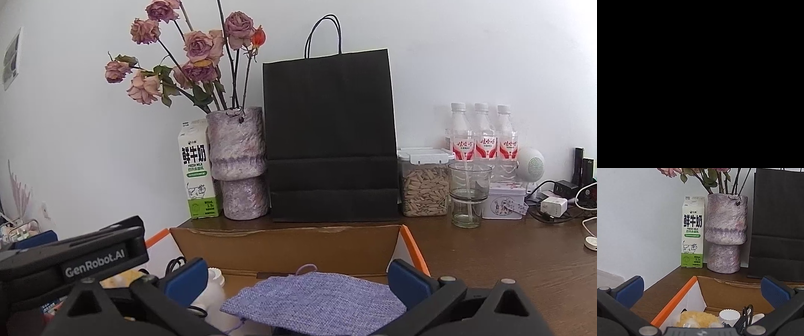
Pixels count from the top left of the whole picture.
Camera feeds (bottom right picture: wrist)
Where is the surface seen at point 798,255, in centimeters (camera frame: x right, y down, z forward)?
(28.5, 1.6, 48.8)

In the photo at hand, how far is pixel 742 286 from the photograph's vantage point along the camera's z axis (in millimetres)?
331

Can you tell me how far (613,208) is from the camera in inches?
31.43

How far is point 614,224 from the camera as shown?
0.81m

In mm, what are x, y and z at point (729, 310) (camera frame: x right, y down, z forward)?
(54, 110, 329)

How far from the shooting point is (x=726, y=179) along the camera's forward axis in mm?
490

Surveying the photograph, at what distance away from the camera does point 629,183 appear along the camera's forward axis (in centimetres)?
74.1

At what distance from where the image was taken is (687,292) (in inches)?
11.71

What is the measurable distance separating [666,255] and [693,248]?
19.3 cm

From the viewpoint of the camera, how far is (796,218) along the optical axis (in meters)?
0.47

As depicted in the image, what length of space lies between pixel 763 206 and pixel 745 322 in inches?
15.21

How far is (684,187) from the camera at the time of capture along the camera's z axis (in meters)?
0.67

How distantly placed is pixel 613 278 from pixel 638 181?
0.51 meters

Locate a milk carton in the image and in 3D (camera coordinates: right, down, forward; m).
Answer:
(692, 232), at (-0.026, -0.064, 0.592)

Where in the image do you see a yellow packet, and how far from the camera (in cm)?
(698, 318), 17.9 cm

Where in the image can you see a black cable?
(745, 316)

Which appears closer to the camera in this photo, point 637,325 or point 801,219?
point 637,325

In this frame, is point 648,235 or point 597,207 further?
point 597,207

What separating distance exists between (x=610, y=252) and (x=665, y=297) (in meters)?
0.59

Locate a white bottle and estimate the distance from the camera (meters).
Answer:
(729, 315), 0.317 meters

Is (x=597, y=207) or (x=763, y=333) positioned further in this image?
(x=597, y=207)
